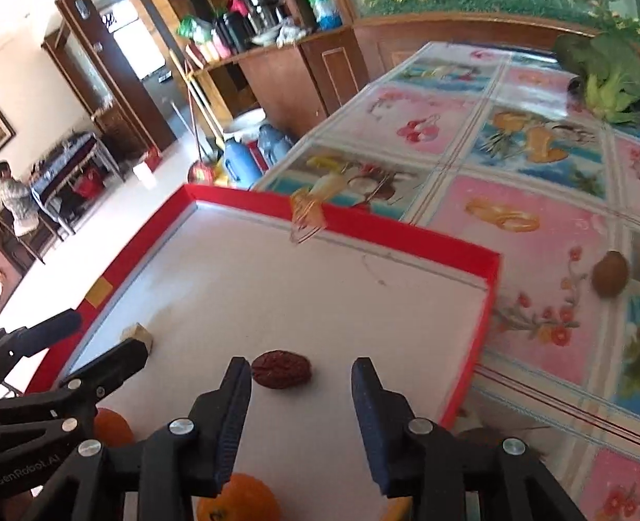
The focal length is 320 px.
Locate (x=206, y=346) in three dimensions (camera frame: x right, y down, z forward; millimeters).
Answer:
(-68, 51, 178)

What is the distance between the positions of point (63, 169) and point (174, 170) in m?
1.36

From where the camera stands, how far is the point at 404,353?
145mm

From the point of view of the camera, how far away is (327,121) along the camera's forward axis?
1.070 ft

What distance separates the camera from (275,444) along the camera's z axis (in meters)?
0.13

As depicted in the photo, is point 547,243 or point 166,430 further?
point 547,243

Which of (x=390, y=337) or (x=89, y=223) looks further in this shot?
(x=89, y=223)

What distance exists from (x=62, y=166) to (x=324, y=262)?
141.20 inches

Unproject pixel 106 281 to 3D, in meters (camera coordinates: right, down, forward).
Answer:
(-0.175, 0.014, 0.222)

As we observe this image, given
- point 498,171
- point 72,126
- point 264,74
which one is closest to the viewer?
point 498,171

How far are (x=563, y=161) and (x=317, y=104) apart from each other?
4.315 ft

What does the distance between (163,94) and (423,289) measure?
4.25 m

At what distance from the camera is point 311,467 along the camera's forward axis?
4.70 inches

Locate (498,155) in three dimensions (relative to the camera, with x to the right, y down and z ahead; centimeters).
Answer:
(14.8, -8.8, 22.6)

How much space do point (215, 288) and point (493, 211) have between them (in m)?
0.19

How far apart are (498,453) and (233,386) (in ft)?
0.26

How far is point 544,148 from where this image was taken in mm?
216

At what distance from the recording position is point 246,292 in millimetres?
197

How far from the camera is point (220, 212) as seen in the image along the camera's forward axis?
0.850ft

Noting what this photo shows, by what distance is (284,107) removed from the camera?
146.2cm

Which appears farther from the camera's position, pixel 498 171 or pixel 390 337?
pixel 498 171

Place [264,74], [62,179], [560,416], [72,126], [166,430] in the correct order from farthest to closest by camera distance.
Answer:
1. [72,126]
2. [62,179]
3. [264,74]
4. [560,416]
5. [166,430]

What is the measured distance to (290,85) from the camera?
1.32 m
